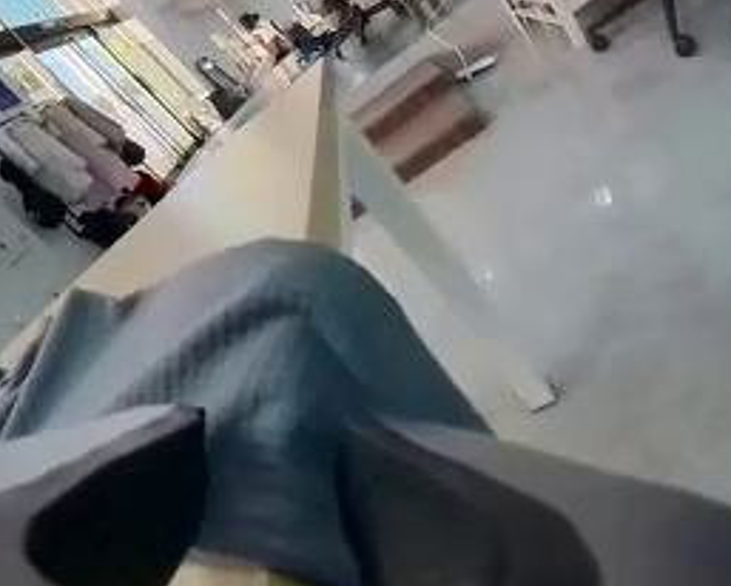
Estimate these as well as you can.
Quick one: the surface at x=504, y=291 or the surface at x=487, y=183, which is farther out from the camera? The surface at x=487, y=183
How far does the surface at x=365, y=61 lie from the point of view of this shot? Roughly 2.54 meters
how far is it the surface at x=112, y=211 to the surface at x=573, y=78 Roughly 3.11 meters
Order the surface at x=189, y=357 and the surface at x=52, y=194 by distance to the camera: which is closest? The surface at x=189, y=357
